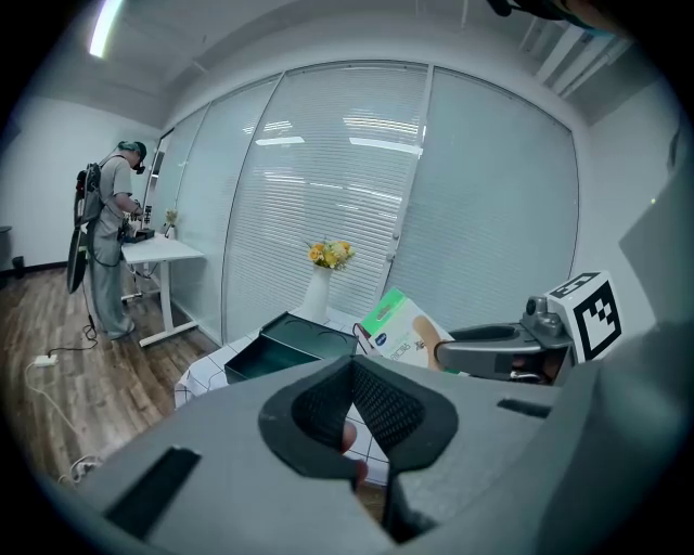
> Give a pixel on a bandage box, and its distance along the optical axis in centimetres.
(405, 331), 17.3 centimetres
